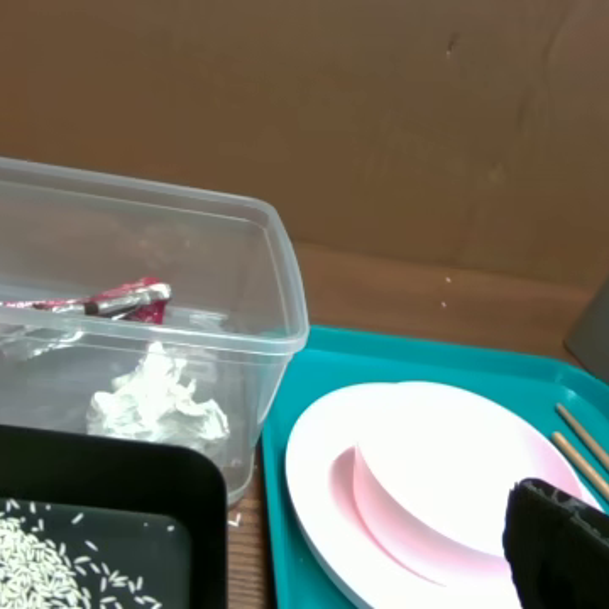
Measured along the approach axis, the fingertips are short of the teal serving tray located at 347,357 by thirty-one centimetres.
The up/down offset of the pink plate located at 381,584 from the tool axis, in the tool frame, is sixteen centimetres down.
Measured against the claw, the teal serving tray lies right.
The left-right offset of the pink plate located at 381,584 with respect to the end effector is seven centimetres right.
